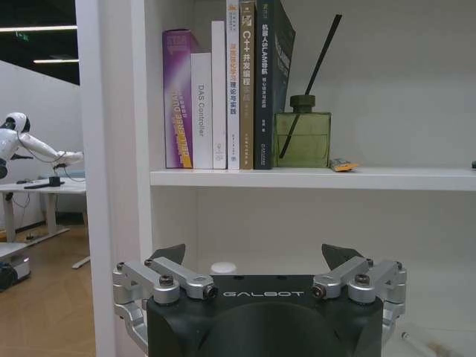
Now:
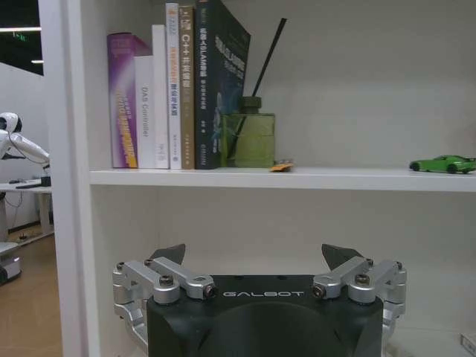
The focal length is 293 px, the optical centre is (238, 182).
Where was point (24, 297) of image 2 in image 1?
[36, 297]
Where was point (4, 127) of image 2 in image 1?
[13, 127]
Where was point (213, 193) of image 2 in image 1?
[253, 193]
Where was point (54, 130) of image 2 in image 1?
[90, 130]
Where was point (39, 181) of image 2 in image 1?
[47, 181]
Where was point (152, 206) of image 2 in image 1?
[193, 207]
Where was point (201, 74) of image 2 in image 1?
[263, 72]
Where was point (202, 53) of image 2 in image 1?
[264, 50]
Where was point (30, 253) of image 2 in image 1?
[38, 254]
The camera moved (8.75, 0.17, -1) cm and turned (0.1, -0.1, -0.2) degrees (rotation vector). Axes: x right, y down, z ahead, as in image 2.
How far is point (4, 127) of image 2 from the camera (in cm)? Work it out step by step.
In image 1: (13, 127)
Lens distortion: small
Corrected for the turn = (13, 127) rotated by (-0.1, 0.1, 0.2) degrees = (14, 127)
Shift in x = 14 − 4 = 10 px
Pixels from centre = 14 − 238 = -224 px
Depth = (focal length × move right − pixels from centre × move ahead) / shift = (293 × 8.75 − (-224) × (-1)) / 10 = (2563.75 − 224) / 10 = 2339.75 / 10 = 234.0 cm
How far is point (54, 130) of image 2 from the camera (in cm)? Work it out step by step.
In image 1: (90, 130)
Lens distortion: small
Corrected for the turn = (90, 130) rotated by (-0.1, 0.1, 0.2) degrees = (91, 130)
Shift in x = 91 − 54 = 37 px
Pixels from centre = 91 − 238 = -147 px
Depth = (focal length × move right − pixels from centre × move ahead) / shift = (293 × 8.75 − (-147) × (-1)) / 37 = (2563.75 − 147) / 37 = 2416.75 / 37 = 65.3 cm
